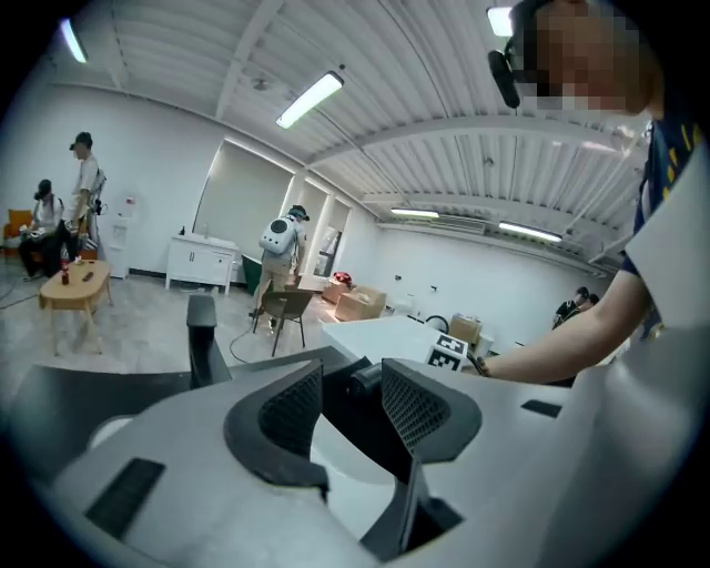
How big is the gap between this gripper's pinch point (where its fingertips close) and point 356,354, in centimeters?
90.3

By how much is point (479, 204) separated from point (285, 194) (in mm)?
3758

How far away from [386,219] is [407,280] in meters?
2.083

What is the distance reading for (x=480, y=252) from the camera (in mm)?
3588

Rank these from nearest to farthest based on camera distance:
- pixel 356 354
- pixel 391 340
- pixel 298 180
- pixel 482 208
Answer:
1. pixel 356 354
2. pixel 391 340
3. pixel 482 208
4. pixel 298 180

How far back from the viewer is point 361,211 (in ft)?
15.534

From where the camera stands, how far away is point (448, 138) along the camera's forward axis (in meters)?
1.550

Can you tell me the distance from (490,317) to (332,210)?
478.6cm

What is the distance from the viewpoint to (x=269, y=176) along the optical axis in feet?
8.989

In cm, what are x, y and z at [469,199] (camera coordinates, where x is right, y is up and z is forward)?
(216.4, 150.1, 254.2)

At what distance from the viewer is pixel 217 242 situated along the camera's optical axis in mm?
2227

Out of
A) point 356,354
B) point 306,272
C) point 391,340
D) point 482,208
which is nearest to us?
point 356,354

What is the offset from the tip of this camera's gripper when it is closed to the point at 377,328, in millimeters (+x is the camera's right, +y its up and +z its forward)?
(222, -398, 1384)

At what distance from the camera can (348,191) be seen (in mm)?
3886

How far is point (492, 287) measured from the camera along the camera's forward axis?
11.020ft

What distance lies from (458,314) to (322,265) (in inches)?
148.64

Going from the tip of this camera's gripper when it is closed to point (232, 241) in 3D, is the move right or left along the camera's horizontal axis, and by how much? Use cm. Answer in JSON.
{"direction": "left", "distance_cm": 221.8}

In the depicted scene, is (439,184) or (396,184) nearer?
(439,184)

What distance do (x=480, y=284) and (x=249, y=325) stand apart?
4.776m

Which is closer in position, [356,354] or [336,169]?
[356,354]

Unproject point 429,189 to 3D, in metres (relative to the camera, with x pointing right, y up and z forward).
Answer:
(1.540, 1.822, 2.926)

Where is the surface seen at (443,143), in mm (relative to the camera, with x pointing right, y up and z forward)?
(1197, 1811, 1683)

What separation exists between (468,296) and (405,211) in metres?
2.647

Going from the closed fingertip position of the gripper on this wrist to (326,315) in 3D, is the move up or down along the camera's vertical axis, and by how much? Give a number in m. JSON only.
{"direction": "down", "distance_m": 0.611}

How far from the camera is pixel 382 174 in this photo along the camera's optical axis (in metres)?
2.930

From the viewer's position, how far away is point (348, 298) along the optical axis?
9.838 feet

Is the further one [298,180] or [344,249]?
[344,249]
